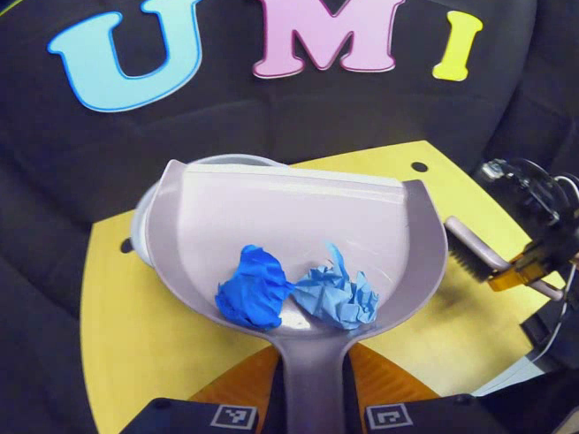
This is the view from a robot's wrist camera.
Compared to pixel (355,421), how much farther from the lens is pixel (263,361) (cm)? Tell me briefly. 4.5 cm farther.
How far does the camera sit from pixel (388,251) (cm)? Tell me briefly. I'd estimate 18.3 cm.
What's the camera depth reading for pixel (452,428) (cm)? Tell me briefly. Somewhere near 4.8 cm.
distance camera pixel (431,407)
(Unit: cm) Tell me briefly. Roughly 6.0 cm from the viewpoint.
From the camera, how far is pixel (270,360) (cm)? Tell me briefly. Somewhere near 11.3 cm.
